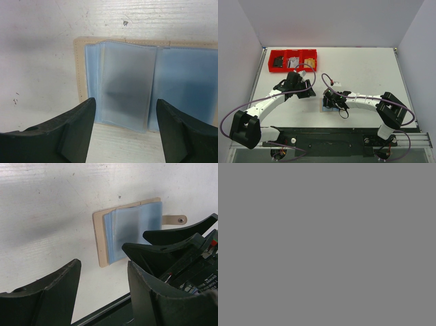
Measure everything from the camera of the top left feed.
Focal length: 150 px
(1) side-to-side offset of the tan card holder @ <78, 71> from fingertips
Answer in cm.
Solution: left: 5.6
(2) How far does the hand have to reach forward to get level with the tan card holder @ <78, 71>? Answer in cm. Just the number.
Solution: 4.4
